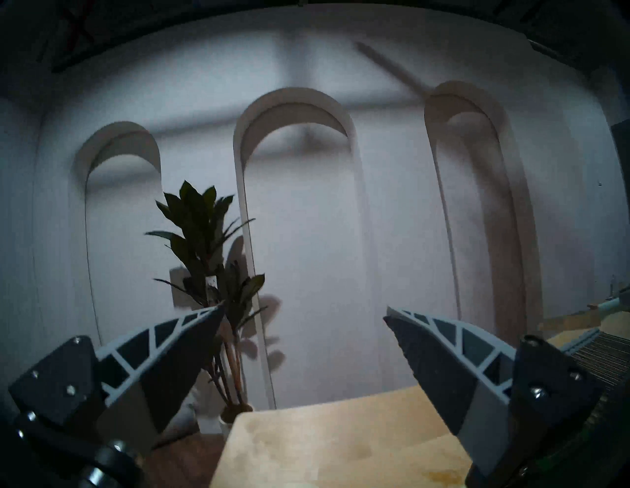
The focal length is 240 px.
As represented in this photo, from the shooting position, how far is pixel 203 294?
1.233 m

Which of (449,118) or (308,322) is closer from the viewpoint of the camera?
(308,322)

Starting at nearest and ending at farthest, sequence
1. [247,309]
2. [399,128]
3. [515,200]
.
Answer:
[247,309] < [399,128] < [515,200]

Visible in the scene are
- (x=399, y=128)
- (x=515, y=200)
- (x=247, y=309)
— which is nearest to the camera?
(x=247, y=309)

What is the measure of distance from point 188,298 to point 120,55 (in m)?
2.028

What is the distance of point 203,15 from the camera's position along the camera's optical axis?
5.053 feet

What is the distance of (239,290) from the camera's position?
138.9cm

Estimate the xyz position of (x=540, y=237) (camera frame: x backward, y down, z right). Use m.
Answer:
(-1.547, -0.035, 1.761)

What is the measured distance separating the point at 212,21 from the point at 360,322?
254.7 centimetres

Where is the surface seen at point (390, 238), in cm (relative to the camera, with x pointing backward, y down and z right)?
(-149.6, -2.3, 51.1)

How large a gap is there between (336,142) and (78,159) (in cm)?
197.5

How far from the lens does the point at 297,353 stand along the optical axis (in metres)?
1.634

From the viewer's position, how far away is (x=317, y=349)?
5.379ft

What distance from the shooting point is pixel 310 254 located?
166.7cm

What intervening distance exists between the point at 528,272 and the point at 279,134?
2229mm

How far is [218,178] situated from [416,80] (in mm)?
1555

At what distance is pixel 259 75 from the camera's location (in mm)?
1516

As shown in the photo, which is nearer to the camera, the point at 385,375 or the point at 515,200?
the point at 385,375

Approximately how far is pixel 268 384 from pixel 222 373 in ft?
1.198

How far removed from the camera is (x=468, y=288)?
170.1 centimetres

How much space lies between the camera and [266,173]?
5.518ft

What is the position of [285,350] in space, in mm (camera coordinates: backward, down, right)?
(-1632, 755, -168)

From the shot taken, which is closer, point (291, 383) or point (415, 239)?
point (415, 239)
